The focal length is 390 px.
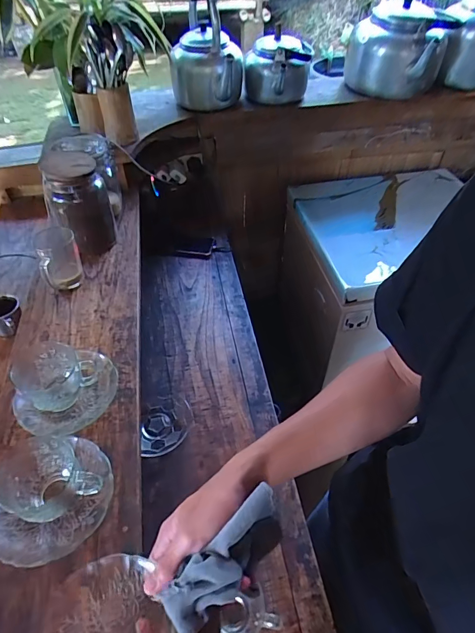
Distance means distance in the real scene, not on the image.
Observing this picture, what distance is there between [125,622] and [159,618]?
0.032 m

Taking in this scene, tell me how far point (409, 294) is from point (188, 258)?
0.683 m

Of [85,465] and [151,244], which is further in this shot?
[151,244]

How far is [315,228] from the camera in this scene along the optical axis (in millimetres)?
1122

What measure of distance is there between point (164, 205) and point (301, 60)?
53.0 centimetres

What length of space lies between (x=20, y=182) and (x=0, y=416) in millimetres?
913

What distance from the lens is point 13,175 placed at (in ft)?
3.801

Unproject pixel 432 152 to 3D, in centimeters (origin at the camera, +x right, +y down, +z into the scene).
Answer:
(69.5, -58.4, 139.4)

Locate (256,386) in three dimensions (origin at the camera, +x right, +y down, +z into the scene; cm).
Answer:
(3.6, 13.2, 73.8)

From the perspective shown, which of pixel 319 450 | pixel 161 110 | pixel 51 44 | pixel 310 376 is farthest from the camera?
pixel 310 376

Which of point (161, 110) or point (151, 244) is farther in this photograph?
point (151, 244)

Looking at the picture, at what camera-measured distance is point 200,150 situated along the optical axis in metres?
1.141

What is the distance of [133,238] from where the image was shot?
2.685 ft

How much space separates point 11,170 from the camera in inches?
44.75

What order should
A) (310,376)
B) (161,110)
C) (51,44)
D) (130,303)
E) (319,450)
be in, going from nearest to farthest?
(319,450) < (130,303) < (51,44) < (161,110) < (310,376)

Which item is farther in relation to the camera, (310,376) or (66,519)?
(310,376)

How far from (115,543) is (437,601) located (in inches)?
12.55

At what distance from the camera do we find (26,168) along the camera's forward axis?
114.0 centimetres

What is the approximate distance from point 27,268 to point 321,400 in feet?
2.856

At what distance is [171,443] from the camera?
0.652 meters

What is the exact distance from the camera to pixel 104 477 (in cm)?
46.7

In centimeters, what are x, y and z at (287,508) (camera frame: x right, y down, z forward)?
(7.5, 28.7, 58.6)

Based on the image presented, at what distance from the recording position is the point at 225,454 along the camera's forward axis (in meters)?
0.653
